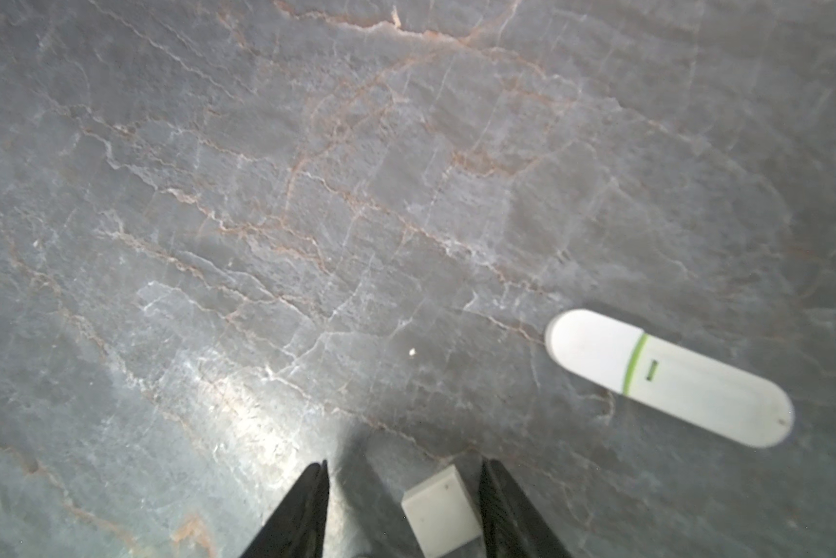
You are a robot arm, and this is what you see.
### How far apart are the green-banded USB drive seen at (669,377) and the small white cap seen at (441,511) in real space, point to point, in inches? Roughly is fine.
Approx. 3 inches

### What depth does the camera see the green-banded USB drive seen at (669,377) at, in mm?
Approx. 86 millimeters

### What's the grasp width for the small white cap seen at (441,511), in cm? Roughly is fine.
Approx. 2 centimeters

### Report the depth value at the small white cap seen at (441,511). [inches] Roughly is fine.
Approx. 4 inches

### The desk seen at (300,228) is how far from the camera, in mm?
Approx. 113 millimeters

